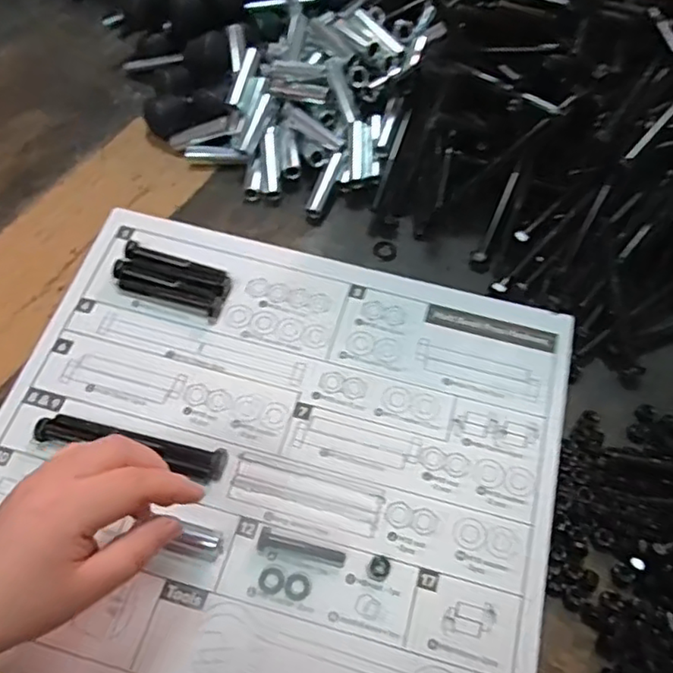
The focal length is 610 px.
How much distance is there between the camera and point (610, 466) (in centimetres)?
41.5

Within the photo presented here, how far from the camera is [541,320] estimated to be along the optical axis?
0.47 m

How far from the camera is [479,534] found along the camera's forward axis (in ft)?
1.26

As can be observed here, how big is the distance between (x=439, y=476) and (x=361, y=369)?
0.10m

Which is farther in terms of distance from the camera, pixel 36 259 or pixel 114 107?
pixel 114 107

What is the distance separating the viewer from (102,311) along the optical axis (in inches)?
18.42

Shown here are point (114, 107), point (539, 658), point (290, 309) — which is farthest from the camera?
point (114, 107)

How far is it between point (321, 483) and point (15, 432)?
0.707 feet

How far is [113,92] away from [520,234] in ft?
1.35

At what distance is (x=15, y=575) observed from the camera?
26.5 centimetres

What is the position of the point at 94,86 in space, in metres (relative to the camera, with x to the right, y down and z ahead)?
(-0.236, -0.243, 0.613)

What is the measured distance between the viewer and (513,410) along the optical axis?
1.414ft

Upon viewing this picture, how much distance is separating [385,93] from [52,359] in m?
0.34

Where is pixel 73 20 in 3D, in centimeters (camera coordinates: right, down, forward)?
(-27.9, -33.4, 67.0)

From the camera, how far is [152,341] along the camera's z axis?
0.45 metres

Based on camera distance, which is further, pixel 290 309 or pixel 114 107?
pixel 114 107

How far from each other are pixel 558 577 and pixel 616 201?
28.1 centimetres

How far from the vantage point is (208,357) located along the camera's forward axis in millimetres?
449

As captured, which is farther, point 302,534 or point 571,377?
point 571,377

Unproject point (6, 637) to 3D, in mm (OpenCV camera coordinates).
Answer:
(-147, 135, 267)

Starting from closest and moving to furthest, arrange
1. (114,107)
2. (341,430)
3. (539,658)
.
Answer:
(539,658), (341,430), (114,107)

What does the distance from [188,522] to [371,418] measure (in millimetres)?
140

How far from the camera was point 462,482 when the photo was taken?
0.40m
